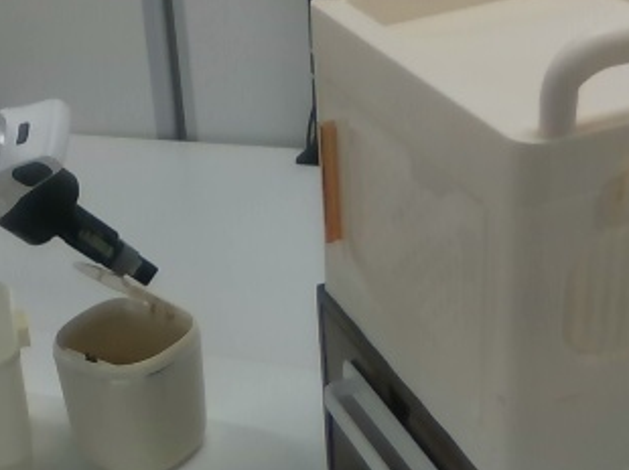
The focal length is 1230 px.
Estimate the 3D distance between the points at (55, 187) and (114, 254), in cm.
7.8
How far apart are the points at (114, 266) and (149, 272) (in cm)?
7.3
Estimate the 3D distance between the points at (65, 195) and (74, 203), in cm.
1.1
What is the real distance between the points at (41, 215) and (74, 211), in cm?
3.1
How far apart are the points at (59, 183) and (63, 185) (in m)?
0.004
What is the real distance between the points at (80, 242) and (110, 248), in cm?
2.8
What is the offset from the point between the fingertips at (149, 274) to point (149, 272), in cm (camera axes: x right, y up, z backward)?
0.0, 0.0, 1.7
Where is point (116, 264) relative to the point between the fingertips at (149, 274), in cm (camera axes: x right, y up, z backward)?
-2.9, 0.0, 8.2
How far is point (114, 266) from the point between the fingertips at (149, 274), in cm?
8.9
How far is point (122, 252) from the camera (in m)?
1.094
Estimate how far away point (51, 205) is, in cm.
106.2
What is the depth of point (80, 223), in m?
1.082
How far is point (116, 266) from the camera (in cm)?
110.4
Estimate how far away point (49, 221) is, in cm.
106.9
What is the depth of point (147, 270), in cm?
116.3
